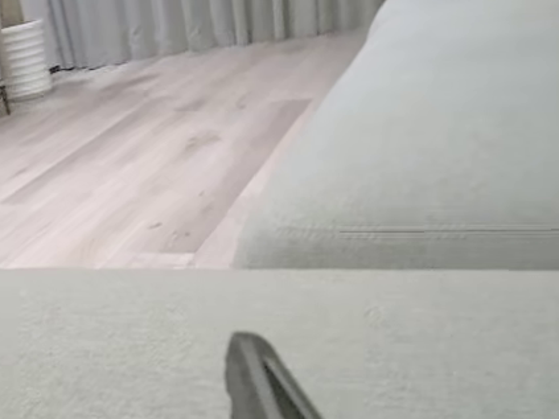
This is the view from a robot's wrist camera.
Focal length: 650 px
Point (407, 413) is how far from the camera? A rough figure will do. 27 centimetres
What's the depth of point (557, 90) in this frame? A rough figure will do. 74 centimetres
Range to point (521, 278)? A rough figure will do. 39 centimetres
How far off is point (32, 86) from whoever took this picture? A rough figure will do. 324 centimetres
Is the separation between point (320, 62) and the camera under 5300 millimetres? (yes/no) Yes
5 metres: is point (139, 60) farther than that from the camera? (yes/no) No
